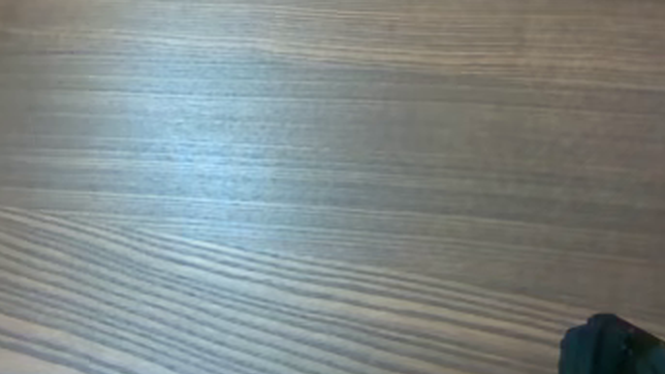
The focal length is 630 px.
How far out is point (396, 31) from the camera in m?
0.39

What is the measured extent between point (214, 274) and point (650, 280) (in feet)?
0.80

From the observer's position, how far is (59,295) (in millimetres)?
413

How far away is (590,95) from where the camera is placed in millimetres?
365

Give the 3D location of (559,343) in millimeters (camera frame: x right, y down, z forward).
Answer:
(119, 82, 353)

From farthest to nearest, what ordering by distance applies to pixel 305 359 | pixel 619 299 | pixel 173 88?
pixel 173 88 > pixel 305 359 > pixel 619 299

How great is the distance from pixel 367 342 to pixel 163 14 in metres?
0.26

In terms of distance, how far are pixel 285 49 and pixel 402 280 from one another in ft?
0.53

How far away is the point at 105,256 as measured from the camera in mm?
410

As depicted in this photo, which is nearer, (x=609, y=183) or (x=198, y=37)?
(x=609, y=183)

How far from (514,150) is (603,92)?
0.06 meters

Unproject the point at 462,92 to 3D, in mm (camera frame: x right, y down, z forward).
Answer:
(76, -57, 379)

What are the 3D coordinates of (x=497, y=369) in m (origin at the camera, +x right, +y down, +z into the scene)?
(0.087, 0.097, 0.357)

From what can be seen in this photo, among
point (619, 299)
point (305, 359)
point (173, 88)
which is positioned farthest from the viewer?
point (173, 88)

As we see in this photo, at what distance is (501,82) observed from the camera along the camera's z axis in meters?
0.38

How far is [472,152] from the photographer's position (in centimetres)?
37.3

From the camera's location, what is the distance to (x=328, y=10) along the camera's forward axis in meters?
0.40

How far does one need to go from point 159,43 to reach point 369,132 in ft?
0.53

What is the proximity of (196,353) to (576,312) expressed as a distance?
0.715ft

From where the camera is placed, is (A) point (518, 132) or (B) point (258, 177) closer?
(A) point (518, 132)

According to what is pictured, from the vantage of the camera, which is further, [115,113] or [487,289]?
[115,113]

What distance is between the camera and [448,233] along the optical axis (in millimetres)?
370

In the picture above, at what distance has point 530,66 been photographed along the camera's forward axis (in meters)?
0.37
